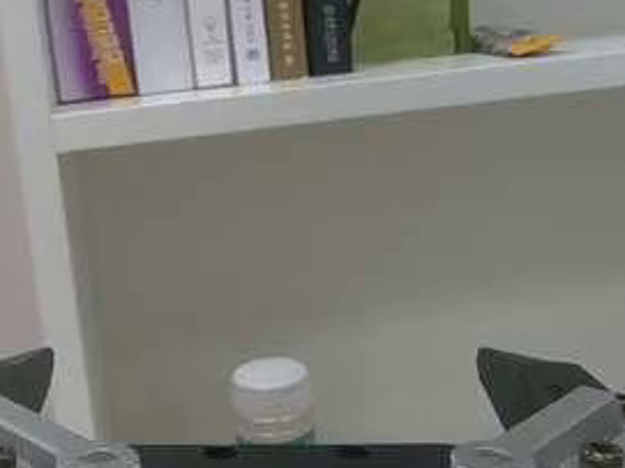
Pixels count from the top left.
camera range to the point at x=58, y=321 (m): 0.435
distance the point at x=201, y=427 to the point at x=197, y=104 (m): 0.363
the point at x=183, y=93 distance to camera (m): 0.479
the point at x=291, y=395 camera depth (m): 0.461
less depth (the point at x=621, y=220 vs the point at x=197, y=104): point at x=197, y=104
